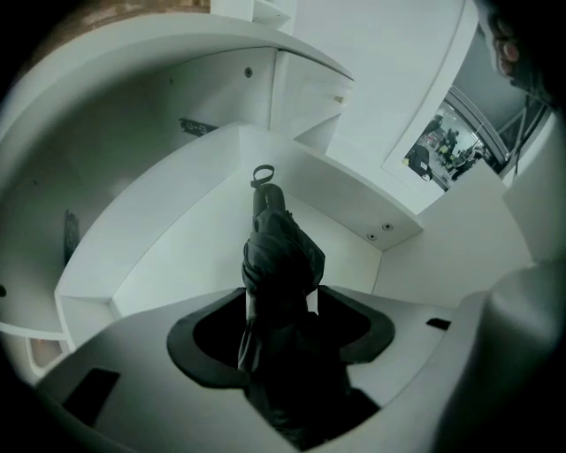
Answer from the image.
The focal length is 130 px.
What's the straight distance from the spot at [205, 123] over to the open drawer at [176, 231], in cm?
24.8 centimetres.
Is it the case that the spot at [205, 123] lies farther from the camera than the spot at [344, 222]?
Yes.
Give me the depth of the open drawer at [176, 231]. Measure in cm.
16.2 centimetres.
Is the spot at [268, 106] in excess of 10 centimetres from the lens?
Yes.
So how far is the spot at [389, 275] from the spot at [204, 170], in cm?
29.6 centimetres.
